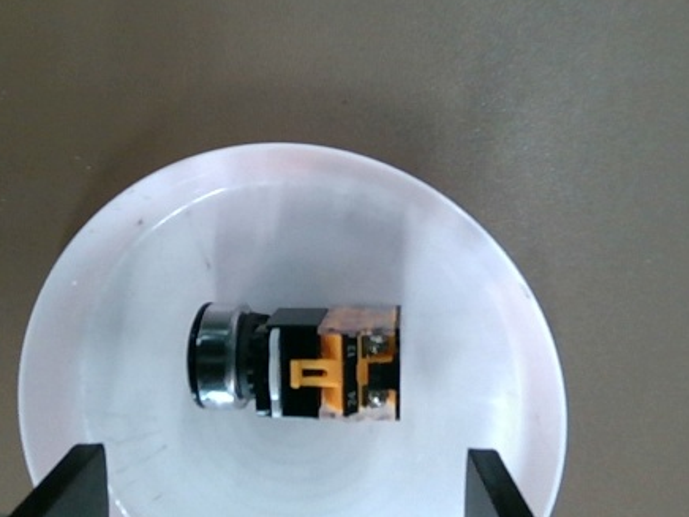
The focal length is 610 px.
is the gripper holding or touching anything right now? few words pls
Not holding anything.
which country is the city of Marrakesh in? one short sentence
Marrakesh is in Morocco.
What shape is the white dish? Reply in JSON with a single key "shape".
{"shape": "round"}
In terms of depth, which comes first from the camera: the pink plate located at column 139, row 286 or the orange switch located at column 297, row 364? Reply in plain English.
Of the pink plate located at column 139, row 286 and the orange switch located at column 297, row 364, the camera is closer to the orange switch.
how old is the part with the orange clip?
The photo can't show how old it is.
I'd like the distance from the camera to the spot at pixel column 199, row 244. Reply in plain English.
In camera coordinates, the spot at pixel column 199, row 244 has a depth of 21.3 cm.
